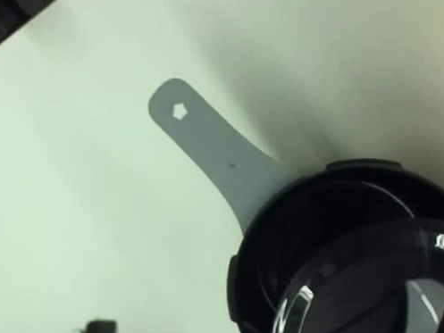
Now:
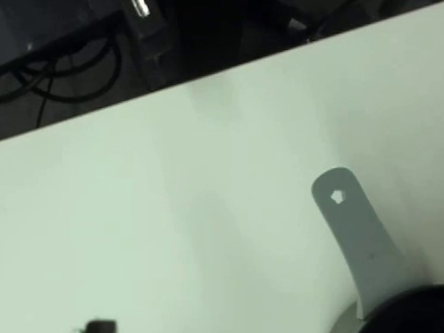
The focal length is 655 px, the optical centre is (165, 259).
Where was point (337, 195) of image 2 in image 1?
[179, 109]
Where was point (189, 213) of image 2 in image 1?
[73, 164]
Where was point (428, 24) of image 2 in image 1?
out of view
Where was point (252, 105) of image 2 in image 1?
[99, 28]
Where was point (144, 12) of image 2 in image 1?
out of view
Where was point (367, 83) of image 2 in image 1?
out of view
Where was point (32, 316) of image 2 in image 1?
out of view
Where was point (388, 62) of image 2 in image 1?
out of view
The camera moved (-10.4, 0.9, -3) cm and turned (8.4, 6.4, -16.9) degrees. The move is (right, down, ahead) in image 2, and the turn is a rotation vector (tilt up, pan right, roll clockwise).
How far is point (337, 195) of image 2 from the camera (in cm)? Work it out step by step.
Match in image 1: (179, 109)
Lens distortion: small
Corrected for the turn = (179, 109) rotated by (-8.4, -6.4, 16.9) degrees = (135, 206)
Shift in x = 135 - 337 = -202 px
Pixels from centre = 135 - 165 = -30 px
Depth = (focal length · move right - pixels from centre · move ahead) / shift = (655 · (-10.4) - (-30) · (-3)) / (-202) = (-6812 - 90) / (-202) = -6902 / (-202) = 34.2 cm
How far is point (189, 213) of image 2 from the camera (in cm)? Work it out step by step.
Match in image 1: (73, 164)
Lens distortion: small
Corrected for the turn = (73, 164) rotated by (-8.4, -6.4, 16.9) degrees = (18, 225)
Shift in x = 18 - 189 = -171 px
Pixels from centre = 18 - 165 = -147 px
Depth = (focal length · move right - pixels from centre · move ahead) / shift = (655 · (-10.4) - (-147) · (-3)) / (-171) = (-6812 - 441) / (-171) = -7253 / (-171) = 42.4 cm
